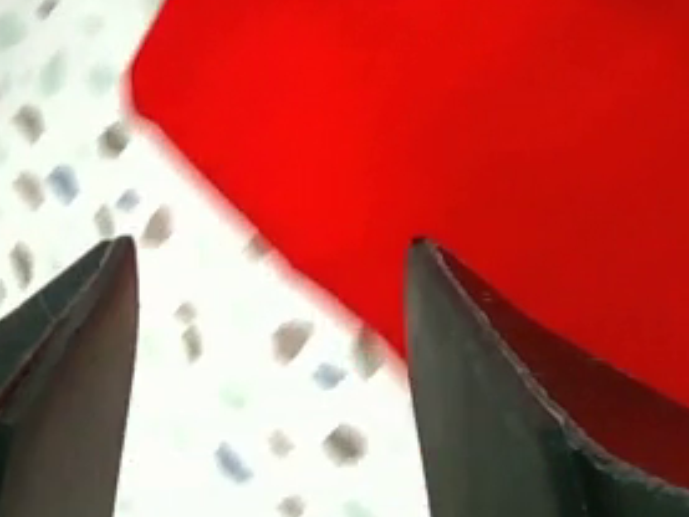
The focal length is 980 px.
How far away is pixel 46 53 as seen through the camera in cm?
39.1

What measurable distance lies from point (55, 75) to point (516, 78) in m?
0.218

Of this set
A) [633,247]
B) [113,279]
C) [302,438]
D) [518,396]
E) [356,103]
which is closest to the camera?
[518,396]

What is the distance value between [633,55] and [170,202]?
0.192m

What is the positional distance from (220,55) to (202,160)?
0.123 feet

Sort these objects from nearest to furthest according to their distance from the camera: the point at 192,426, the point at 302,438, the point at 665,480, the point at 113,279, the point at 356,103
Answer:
the point at 665,480
the point at 113,279
the point at 356,103
the point at 302,438
the point at 192,426

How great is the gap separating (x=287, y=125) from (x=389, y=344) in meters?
0.073

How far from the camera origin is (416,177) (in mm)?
276

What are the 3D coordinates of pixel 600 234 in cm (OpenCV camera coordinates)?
(6.3, -0.6, 24.7)

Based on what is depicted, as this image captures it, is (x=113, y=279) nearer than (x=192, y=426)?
Yes

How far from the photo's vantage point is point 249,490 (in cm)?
37.8

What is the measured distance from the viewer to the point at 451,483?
0.118 meters

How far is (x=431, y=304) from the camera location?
130 mm

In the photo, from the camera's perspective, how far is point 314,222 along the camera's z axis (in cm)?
30.3

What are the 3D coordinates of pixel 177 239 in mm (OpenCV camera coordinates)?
(-63, -7, 369)

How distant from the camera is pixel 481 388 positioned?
3.93 inches

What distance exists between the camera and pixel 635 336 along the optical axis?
0.248 meters

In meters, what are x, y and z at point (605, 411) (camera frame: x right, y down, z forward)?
(0.022, 0.013, 0.087)

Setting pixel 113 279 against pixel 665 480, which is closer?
pixel 665 480

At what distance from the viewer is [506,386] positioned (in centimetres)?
9.2

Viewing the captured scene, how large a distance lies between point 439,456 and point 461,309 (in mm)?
21

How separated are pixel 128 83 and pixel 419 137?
119 mm

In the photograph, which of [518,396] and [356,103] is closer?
[518,396]
